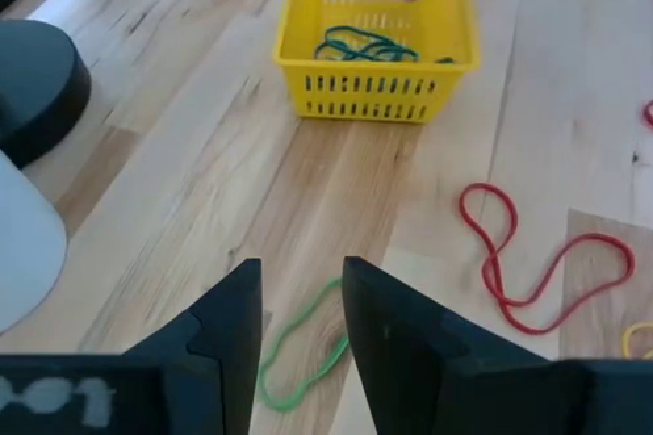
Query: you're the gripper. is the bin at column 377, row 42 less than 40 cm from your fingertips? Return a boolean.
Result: True
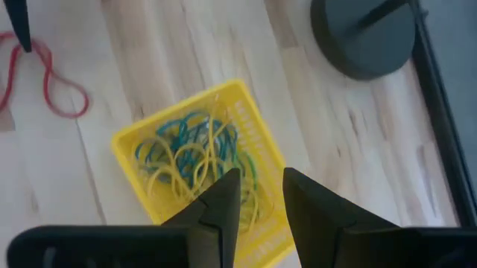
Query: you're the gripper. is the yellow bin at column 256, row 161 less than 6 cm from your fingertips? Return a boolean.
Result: False
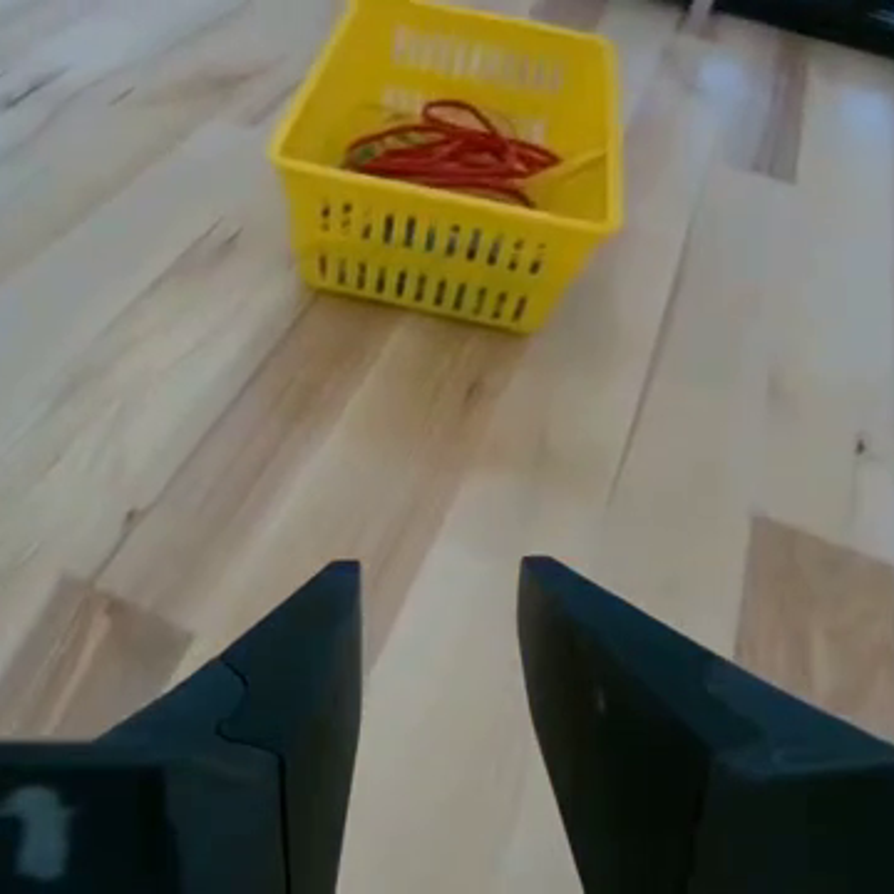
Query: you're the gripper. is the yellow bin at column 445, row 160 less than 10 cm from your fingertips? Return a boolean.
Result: False
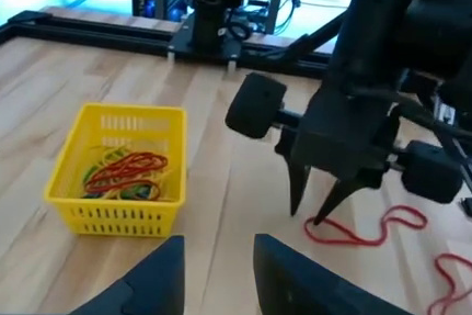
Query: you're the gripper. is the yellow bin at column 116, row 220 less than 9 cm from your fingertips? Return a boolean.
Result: False
